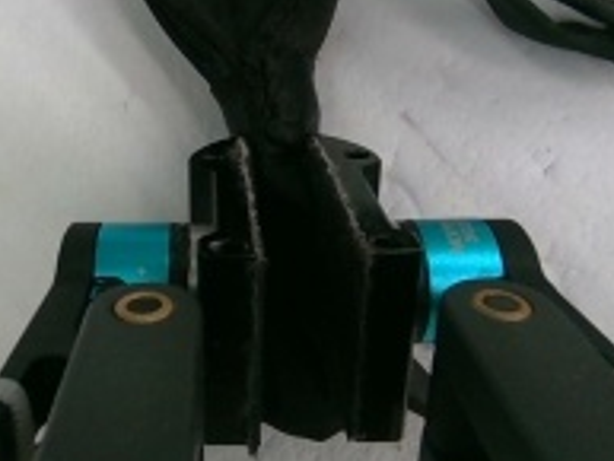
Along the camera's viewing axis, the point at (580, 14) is 0.12 metres out.
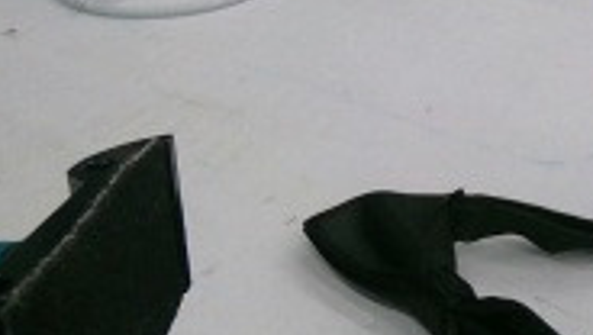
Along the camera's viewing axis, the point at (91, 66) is 0.35 metres out.
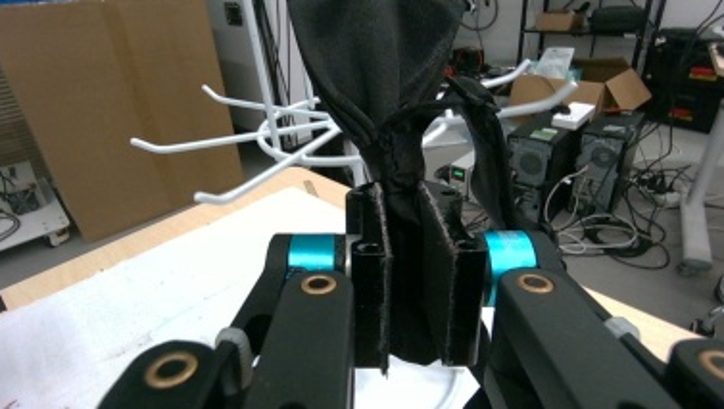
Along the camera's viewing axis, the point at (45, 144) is 1.57 metres out.
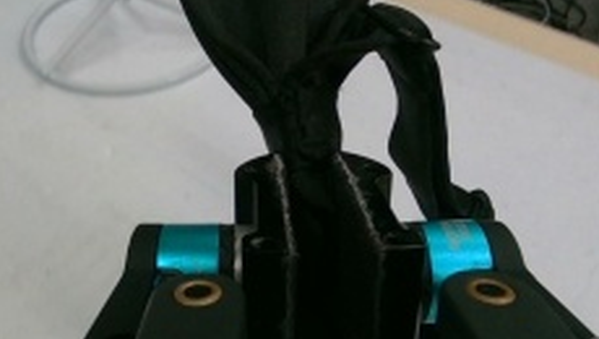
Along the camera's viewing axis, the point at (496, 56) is 0.35 metres out.
